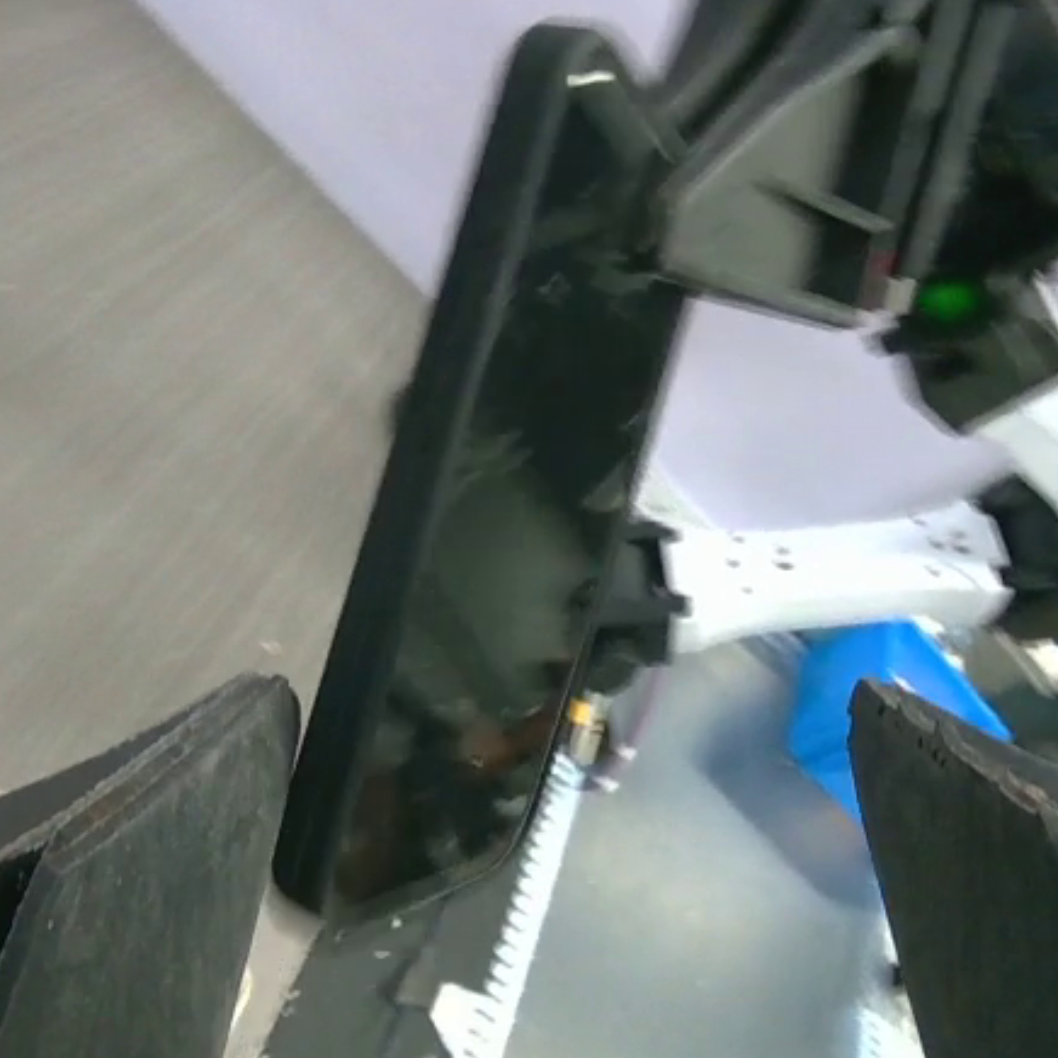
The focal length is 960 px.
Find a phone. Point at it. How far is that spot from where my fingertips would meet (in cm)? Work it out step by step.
Where the fingertips would meet: at (570, 692), depth: about 14.9 cm
Phone: at (537, 377), depth: about 15.3 cm
Forward = object depth - fingertip depth = 15.3 - 14.9 = 0.4 cm
Right of the fingertips: about -0.5 cm
Down from the fingertips: about -5.0 cm
Total distance = sqrt(forward^2 + right^2 + down^2) = sqrt(0.4^2 + (-0.5)^2 + (-5.0)^2) = 5.0 cm
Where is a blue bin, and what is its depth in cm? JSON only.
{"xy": [894, 653], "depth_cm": 84.4}
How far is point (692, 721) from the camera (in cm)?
76.8
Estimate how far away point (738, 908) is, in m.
0.713
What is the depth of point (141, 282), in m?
0.556
